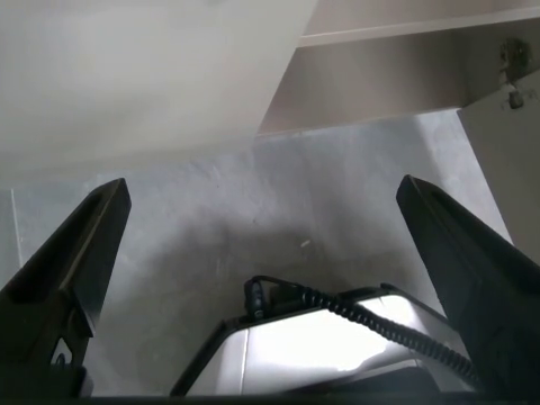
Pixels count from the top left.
range to the point at (71,107)	31cm.
Distance (the point at (18,88), the point at (438,73))	61cm.
estimated depth of the point at (438,73)	63cm.
